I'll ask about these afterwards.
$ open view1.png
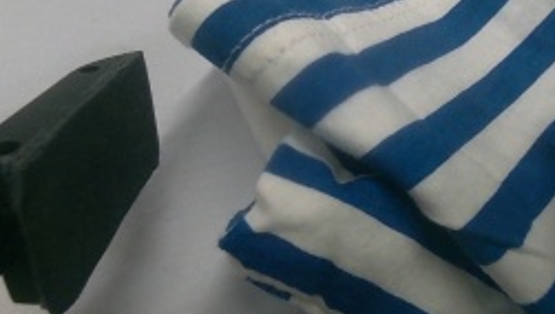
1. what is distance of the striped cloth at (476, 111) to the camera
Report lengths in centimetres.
~9.5 cm
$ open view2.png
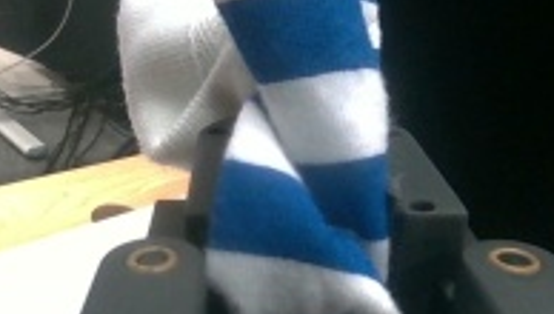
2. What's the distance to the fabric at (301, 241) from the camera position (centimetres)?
~7.8 cm
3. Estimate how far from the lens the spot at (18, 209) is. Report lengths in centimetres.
~51.7 cm
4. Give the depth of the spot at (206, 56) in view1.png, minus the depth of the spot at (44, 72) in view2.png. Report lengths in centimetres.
-229.8 cm
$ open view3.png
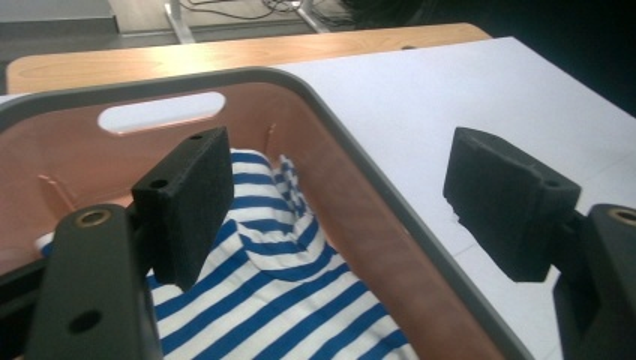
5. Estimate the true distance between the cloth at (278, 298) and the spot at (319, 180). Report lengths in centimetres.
~9.7 cm
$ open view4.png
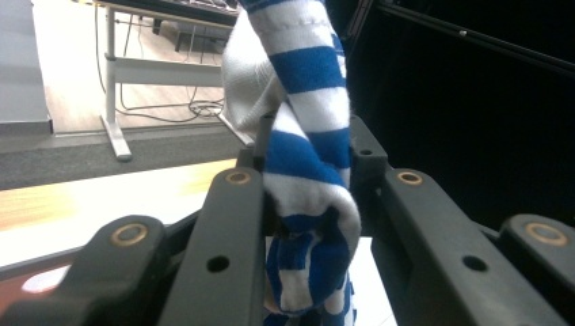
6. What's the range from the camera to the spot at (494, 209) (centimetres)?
~112.8 cm
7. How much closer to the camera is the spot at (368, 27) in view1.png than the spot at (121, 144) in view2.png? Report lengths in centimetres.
198.1 cm
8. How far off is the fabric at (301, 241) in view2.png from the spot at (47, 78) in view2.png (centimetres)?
~245.1 cm
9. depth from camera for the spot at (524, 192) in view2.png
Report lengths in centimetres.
~117.8 cm
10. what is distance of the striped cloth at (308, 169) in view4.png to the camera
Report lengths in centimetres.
~7.9 cm
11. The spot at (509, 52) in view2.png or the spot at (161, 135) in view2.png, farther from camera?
The spot at (509, 52) in view2.png
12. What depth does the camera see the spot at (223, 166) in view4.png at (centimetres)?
~59.4 cm
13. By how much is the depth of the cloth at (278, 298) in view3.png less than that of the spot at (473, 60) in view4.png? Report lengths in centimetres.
95.7 cm
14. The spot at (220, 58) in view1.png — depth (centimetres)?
~8.7 cm
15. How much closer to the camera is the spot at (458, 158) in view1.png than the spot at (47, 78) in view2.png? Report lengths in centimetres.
226.8 cm
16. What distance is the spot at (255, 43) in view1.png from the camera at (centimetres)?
~8.4 cm
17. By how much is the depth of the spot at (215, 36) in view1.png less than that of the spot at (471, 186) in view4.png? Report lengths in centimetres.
109.4 cm
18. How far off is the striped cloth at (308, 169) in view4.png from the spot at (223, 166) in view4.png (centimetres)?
~53.2 cm
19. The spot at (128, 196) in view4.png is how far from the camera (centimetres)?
~44.2 cm
